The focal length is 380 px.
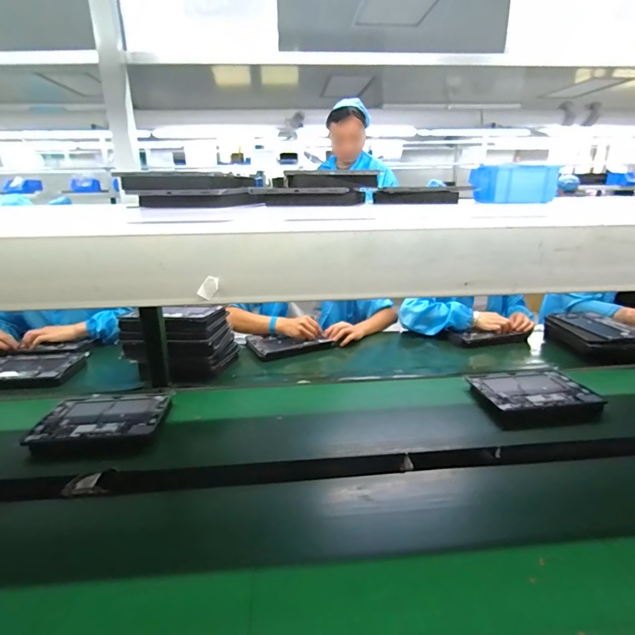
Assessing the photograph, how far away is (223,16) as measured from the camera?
814 millimetres

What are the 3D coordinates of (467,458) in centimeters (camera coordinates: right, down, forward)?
(28.3, 26.5, 72.9)

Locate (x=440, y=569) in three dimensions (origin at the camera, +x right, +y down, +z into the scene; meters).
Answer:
(0.172, 0.350, 0.538)

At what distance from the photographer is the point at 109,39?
76.9 cm

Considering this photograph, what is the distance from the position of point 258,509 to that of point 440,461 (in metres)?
0.346

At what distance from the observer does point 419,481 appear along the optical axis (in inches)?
26.83

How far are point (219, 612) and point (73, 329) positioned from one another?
1.120 m

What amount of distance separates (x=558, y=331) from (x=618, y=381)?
209 millimetres

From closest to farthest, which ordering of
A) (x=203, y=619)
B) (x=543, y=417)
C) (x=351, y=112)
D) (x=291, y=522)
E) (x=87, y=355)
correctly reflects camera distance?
(x=203, y=619)
(x=291, y=522)
(x=543, y=417)
(x=87, y=355)
(x=351, y=112)

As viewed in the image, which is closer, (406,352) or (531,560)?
(531,560)

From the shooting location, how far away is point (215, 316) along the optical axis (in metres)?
1.036

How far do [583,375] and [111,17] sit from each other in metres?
1.414

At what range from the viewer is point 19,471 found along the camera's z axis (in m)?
0.771

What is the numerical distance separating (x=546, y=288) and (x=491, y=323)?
105.3cm

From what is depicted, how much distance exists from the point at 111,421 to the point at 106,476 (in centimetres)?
16.0

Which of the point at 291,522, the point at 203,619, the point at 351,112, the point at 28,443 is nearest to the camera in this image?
the point at 203,619

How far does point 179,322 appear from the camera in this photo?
1004 millimetres

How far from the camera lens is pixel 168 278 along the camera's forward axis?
0.841 ft

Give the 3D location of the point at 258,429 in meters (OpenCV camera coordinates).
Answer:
(-0.128, 0.243, 0.834)

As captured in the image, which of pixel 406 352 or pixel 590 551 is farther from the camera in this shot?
pixel 406 352

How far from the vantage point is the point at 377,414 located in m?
0.911

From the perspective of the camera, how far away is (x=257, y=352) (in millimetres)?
1169

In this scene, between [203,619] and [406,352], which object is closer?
[203,619]
